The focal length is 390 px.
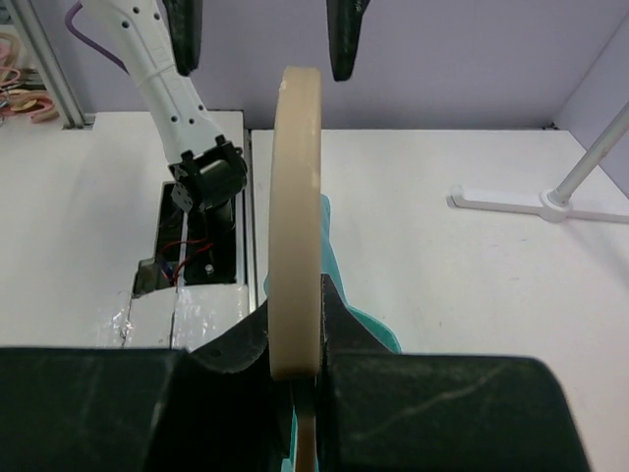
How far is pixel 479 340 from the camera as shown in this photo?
50.6cm

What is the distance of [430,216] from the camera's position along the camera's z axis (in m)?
0.645

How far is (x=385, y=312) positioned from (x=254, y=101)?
491mm

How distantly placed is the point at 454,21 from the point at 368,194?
35.7cm

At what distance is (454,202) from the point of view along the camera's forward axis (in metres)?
0.669

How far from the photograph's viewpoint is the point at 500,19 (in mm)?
701

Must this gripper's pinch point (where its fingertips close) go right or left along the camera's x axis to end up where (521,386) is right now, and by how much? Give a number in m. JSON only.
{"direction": "right", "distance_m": 0.022}

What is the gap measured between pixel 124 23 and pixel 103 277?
0.314 meters

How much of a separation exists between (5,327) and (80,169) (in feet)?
0.930

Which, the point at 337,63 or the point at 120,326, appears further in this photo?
the point at 120,326

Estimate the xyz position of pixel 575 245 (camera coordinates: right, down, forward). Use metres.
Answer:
(0.418, 0.020, 0.633)

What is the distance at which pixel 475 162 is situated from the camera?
0.749 meters

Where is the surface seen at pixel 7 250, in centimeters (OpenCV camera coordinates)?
(-43.6, 2.3, 52.6)

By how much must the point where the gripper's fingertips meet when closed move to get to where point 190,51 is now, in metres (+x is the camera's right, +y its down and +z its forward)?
(-0.034, -0.073, -0.035)

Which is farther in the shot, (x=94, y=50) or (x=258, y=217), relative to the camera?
(x=94, y=50)

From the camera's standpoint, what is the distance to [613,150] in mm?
750

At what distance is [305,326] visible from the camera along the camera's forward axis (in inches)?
2.54

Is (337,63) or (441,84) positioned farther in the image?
(441,84)

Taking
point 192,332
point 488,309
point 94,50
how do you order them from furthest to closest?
point 94,50
point 488,309
point 192,332

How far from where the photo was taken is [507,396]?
31mm

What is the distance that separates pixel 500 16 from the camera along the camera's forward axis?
2.286 feet

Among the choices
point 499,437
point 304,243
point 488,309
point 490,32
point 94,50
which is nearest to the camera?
point 499,437

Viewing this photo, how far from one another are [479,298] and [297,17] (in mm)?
540

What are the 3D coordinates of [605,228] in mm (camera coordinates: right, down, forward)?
(494, -8, 666)

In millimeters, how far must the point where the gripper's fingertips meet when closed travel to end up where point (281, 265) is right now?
87

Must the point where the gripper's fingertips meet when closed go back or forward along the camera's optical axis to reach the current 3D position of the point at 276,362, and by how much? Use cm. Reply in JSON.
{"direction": "back", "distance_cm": 8.3}

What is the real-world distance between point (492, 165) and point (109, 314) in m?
0.698
